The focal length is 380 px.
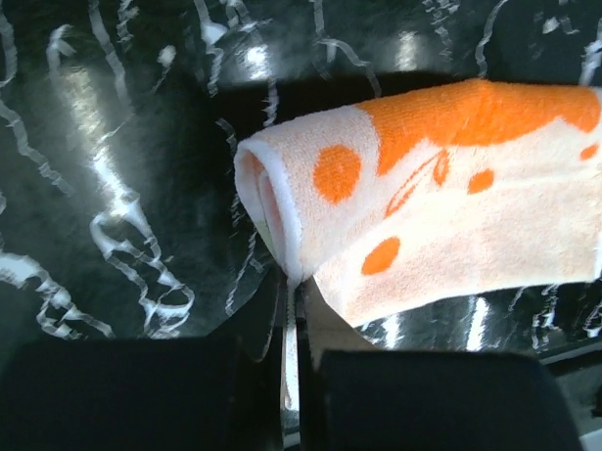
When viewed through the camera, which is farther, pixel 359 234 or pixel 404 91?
pixel 404 91

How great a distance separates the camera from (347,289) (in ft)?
0.56

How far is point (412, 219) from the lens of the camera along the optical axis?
0.18m

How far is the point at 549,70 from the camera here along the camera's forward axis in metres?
0.21

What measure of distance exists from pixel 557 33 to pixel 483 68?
0.04 m

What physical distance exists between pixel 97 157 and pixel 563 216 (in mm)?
257

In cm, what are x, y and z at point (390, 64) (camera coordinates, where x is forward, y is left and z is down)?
(18.2, -4.2, -7.7)

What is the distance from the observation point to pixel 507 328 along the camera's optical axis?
301mm

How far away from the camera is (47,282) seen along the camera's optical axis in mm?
183

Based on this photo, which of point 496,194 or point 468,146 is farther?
point 496,194

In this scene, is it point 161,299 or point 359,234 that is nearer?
point 359,234

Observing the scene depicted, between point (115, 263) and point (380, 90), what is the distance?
156 millimetres

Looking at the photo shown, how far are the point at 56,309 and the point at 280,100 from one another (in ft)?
0.50

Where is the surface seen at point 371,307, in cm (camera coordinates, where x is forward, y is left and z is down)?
(18.7, -3.5, 4.0)

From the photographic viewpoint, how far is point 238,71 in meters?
0.17

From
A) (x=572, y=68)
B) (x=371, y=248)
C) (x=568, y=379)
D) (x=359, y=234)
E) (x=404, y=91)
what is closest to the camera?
(x=568, y=379)

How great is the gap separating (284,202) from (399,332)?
0.619ft

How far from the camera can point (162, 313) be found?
208 millimetres

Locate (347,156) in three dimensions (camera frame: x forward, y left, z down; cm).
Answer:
(12.7, -1.5, -2.3)

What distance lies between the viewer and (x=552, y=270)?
0.794 ft

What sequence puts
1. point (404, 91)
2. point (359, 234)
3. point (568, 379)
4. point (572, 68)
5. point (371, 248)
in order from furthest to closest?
point (572, 68) > point (404, 91) > point (371, 248) > point (359, 234) > point (568, 379)

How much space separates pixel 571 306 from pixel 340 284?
0.845 ft

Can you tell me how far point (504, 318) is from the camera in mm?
295
